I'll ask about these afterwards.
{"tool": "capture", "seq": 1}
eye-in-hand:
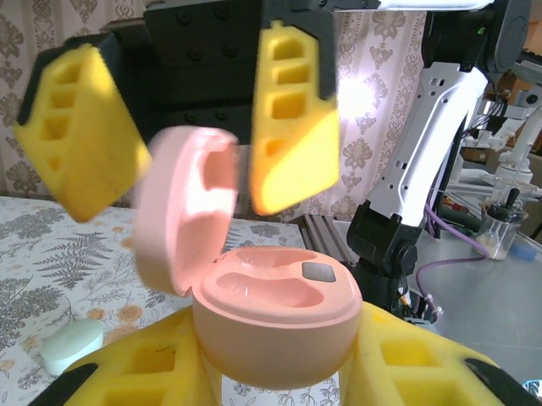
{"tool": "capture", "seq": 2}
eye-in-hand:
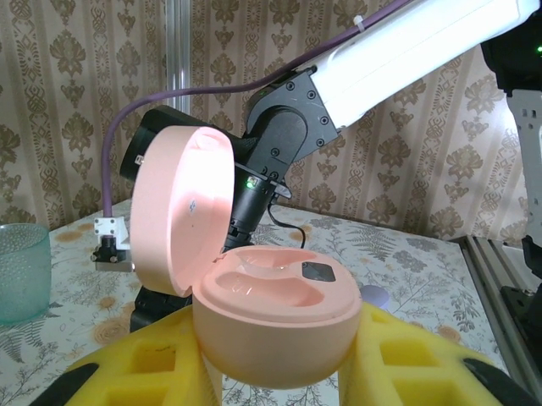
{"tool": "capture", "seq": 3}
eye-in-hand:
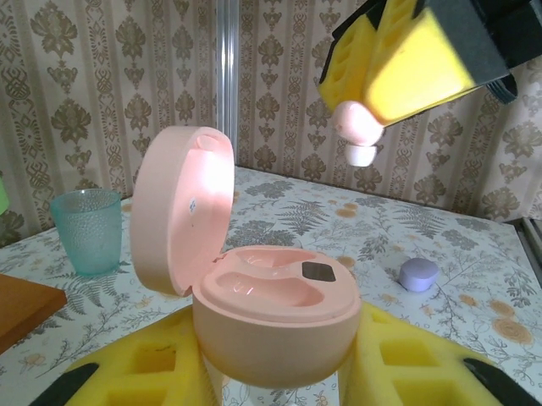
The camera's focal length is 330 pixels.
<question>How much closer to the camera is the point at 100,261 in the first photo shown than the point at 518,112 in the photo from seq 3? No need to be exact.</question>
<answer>13 cm</answer>
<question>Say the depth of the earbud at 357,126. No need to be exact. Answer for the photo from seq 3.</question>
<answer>12 cm</answer>
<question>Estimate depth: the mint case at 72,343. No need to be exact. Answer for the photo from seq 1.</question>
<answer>33 cm</answer>
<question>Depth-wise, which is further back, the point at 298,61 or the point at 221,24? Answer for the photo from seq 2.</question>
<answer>the point at 221,24</answer>
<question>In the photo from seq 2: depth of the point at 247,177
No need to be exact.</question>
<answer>27 cm</answer>
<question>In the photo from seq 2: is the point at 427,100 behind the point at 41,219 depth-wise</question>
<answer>yes</answer>
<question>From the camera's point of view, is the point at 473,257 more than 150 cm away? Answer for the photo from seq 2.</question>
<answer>no</answer>
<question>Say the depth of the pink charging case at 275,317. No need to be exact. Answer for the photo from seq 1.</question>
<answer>6 cm</answer>
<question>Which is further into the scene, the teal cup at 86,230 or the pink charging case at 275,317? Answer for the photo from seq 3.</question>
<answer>the teal cup</answer>
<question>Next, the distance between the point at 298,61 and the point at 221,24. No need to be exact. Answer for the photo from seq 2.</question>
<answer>59 cm</answer>
